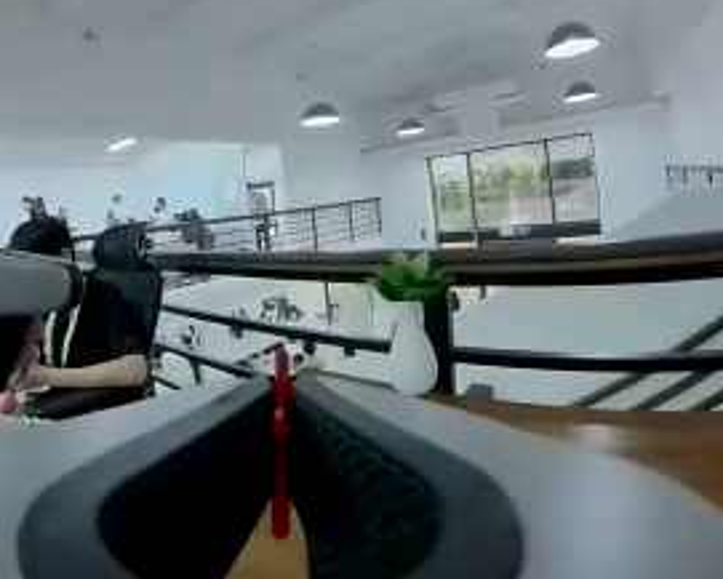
Which is farther out, the spot at pixel (198, 169) or the spot at pixel (390, 220)? the spot at pixel (390, 220)
Which of these two is further from the camera: the spot at pixel (364, 33), the white vase at (409, 342)? the spot at pixel (364, 33)
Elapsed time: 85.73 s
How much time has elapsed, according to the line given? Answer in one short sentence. The elapsed time is 85.73 s.
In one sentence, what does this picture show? A gripper's view of a bright, white-walled indoor space shows a potted plant beside a railing, a person by a black chair at the left, and more people in the background.
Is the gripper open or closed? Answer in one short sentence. The gripper looks closed, with its fingertips meeting around a thin red object.
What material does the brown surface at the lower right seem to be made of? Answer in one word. Wood
